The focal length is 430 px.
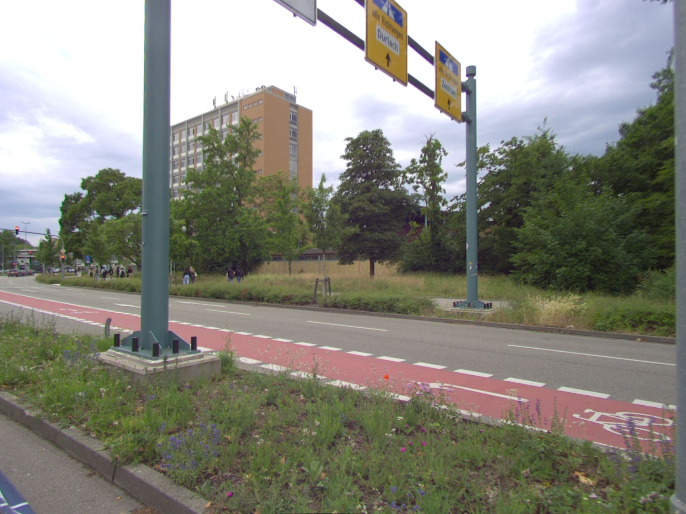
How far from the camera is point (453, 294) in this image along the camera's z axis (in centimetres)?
2144

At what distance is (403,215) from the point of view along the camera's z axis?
3111 centimetres

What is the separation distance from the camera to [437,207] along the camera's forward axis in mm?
34405

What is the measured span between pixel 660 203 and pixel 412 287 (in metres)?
13.9

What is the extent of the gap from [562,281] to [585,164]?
10483 mm

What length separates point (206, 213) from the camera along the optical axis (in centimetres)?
3956

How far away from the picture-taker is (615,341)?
10048 mm

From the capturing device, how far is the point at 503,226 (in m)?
30.8

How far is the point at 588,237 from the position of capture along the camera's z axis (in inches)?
770

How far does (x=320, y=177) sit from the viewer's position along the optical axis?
1834cm

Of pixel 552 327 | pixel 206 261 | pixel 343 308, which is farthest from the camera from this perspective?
pixel 206 261

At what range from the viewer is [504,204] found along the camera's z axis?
27916 millimetres

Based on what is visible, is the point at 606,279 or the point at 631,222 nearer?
the point at 606,279

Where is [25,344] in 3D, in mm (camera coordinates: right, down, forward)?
(-5675, 1511, 7385)

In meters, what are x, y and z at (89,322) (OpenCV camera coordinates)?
(-7.64, 1.91, 12.56)

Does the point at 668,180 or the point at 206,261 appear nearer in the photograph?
the point at 668,180

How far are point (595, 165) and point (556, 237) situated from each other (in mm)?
7904

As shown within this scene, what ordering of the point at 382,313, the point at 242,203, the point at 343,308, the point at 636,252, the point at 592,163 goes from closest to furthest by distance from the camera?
the point at 382,313 → the point at 343,308 → the point at 636,252 → the point at 592,163 → the point at 242,203

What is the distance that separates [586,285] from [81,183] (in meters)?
83.4

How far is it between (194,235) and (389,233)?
22330 millimetres

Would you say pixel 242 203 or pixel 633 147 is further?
pixel 242 203

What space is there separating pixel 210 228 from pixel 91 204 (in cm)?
4564

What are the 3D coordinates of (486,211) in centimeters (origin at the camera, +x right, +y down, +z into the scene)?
(1094, -336, 3319)
